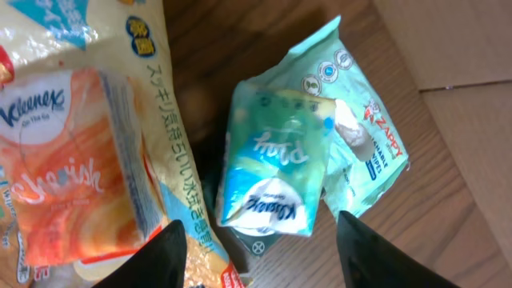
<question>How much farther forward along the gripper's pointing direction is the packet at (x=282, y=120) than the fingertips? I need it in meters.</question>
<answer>0.053</answer>
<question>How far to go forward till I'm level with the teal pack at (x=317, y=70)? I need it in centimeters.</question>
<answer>9.6</answer>
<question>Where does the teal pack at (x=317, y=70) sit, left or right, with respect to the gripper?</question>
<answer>right</answer>
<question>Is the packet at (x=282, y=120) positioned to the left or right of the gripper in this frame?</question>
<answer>right</answer>
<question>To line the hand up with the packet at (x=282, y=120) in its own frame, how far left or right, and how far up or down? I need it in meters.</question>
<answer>right by 0.014, up by 0.027</answer>
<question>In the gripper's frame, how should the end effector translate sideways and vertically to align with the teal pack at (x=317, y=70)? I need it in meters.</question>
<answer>right by 0.040, up by 0.045</answer>
